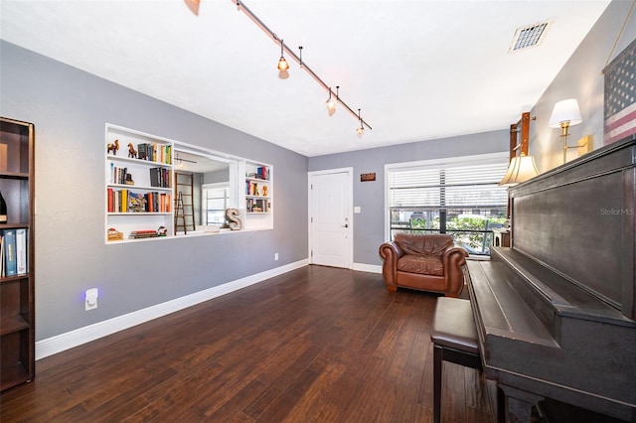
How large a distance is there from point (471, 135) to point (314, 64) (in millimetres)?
3275

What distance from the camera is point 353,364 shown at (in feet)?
6.29

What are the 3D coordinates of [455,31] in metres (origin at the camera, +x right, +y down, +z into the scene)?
(1.02, -1.33, 1.76)

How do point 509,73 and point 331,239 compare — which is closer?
point 509,73

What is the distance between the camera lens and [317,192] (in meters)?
5.43

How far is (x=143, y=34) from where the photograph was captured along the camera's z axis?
1.79 m

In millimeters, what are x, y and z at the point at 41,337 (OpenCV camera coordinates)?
(-2322, 1055, 2006)

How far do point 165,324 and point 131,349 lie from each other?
0.46 metres

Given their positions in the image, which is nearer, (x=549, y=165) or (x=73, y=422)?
(x=73, y=422)

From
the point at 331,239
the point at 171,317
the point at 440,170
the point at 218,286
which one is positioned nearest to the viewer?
the point at 171,317

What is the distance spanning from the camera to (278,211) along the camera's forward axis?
15.4 feet

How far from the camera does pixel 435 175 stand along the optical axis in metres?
4.39

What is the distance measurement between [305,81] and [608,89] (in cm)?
226

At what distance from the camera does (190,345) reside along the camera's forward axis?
221 centimetres

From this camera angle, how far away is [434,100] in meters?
2.85

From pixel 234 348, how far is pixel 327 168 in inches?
156

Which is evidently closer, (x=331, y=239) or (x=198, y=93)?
(x=198, y=93)

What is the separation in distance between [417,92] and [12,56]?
362 centimetres

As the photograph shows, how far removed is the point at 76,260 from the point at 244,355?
1788 millimetres

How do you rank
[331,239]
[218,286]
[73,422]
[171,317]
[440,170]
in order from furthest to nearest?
1. [331,239]
2. [440,170]
3. [218,286]
4. [171,317]
5. [73,422]

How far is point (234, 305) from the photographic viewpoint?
3.12 metres

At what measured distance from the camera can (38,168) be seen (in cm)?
201

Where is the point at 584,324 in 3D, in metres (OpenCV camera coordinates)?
(0.80, 0.34, 0.71)
